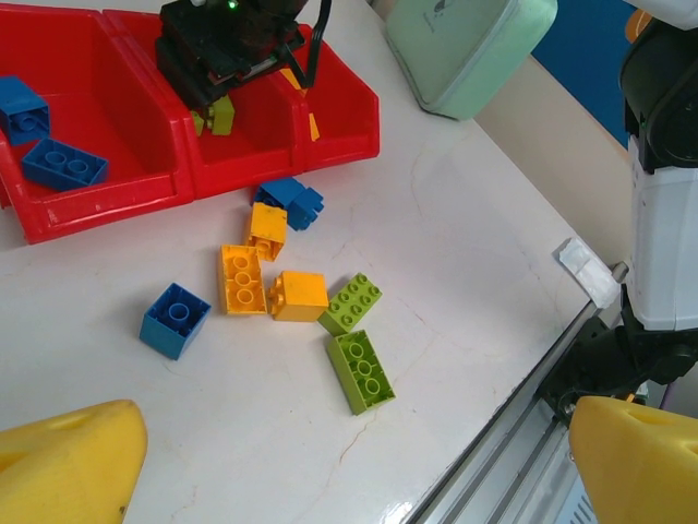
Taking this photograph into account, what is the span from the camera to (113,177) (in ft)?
1.181

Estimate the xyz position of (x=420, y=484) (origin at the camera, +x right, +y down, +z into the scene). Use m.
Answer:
(0.057, 0.180, 0.345)

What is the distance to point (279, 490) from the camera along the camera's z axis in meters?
0.294

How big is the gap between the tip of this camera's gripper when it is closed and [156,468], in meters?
0.234

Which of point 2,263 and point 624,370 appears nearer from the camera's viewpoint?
point 2,263

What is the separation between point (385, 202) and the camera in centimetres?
52.3

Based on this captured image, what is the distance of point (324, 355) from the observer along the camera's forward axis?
1.208ft

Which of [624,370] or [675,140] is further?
[624,370]

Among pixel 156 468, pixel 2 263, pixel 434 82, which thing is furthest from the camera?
pixel 434 82

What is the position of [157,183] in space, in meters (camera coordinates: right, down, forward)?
(-0.145, -0.058, 0.322)

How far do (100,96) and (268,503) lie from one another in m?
0.368

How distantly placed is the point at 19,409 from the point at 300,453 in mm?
180

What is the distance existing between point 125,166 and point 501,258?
454 millimetres

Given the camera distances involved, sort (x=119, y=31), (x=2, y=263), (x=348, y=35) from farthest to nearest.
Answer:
(x=348, y=35) → (x=119, y=31) → (x=2, y=263)

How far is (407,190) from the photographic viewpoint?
1.833 ft

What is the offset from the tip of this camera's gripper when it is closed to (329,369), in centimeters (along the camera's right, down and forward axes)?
(-1.8, 5.7, 27.0)

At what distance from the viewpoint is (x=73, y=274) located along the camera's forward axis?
12.11 inches

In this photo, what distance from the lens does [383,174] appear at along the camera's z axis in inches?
21.79

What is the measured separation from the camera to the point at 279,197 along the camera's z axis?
403 mm

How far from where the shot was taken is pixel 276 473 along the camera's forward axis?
0.299 meters

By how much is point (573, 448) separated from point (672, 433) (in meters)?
0.026

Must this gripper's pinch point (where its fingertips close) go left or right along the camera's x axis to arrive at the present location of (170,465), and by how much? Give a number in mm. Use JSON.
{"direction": "left", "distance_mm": 116}

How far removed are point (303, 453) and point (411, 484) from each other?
9.5 centimetres

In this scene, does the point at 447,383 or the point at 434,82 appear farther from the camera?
the point at 434,82

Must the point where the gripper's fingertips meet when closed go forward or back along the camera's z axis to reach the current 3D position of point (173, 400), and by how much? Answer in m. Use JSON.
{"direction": "forward", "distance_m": 0.200}

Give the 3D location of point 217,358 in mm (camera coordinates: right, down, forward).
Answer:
(-100, 73, 323)

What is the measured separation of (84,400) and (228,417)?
92mm
